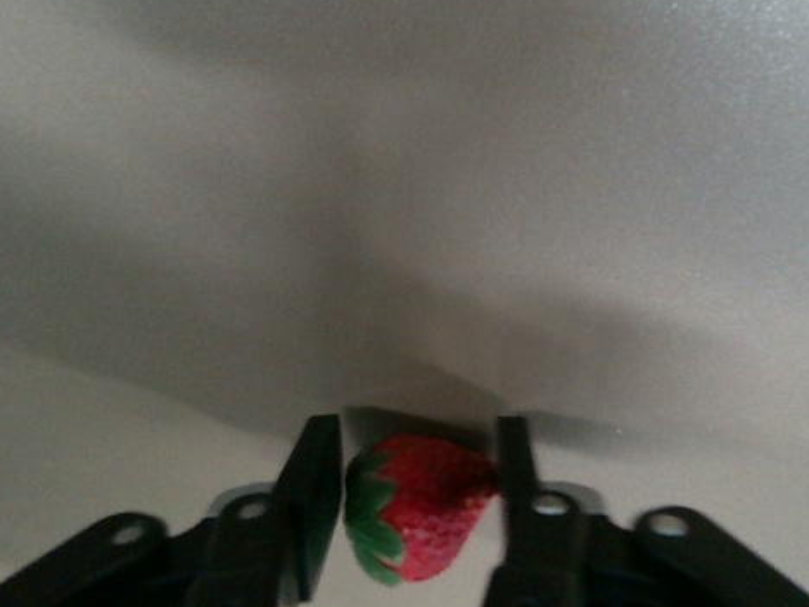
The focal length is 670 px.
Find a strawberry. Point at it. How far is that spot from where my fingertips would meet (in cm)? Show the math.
Where the fingertips would meet: at (416, 457), depth ~ 16.4 cm
Strawberry: at (419, 491), depth ~ 14.1 cm
Ahead = object depth - fingertip depth = 14.1 - 16.4 = -2.3 cm
Right of the fingertips ~ 0.2 cm
Down from the fingertips ~ -0.1 cm
Distance = sqrt(ahead**2 + right**2 + down**2) = sqrt((-2.3)**2 + 0.2**2 + (-0.1)**2) = 2.3 cm
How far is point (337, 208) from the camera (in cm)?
13.8
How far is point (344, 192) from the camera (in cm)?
13.6
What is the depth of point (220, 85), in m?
0.13
